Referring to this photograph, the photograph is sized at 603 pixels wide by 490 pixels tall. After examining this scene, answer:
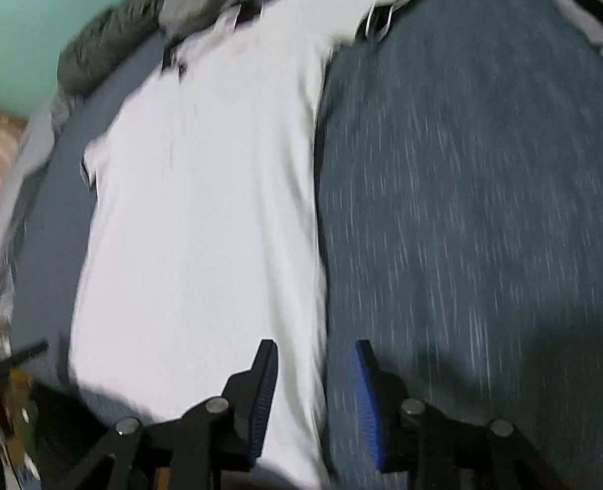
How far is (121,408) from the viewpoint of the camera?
278mm

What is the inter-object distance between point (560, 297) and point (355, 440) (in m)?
0.155

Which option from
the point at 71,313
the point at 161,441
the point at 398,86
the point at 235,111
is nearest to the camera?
the point at 161,441

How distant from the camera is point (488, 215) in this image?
0.162 meters

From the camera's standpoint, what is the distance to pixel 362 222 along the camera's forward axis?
8.04 inches

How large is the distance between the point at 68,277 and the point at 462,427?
64.4 centimetres

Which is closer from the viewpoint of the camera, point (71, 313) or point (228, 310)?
point (228, 310)

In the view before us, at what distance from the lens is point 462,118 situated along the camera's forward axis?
19.2cm

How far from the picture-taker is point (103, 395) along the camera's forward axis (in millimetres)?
304

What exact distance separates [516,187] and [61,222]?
0.850 meters

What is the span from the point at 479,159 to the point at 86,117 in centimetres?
115.1

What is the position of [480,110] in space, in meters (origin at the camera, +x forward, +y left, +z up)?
(0.185, -0.136, 0.108)

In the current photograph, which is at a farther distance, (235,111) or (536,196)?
(235,111)

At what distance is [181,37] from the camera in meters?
0.513

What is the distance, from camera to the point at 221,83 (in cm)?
36.2

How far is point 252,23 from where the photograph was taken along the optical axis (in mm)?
397

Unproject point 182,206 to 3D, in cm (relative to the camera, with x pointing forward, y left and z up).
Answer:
(30.9, 13.0, 4.3)

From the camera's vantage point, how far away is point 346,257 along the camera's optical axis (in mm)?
202

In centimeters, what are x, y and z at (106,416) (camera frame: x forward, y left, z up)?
(29.1, 26.6, -22.1)

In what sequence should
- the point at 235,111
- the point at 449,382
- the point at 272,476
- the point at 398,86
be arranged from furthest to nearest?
1. the point at 235,111
2. the point at 398,86
3. the point at 272,476
4. the point at 449,382

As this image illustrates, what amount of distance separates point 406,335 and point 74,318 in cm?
51.8

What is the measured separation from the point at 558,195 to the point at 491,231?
0.191 ft
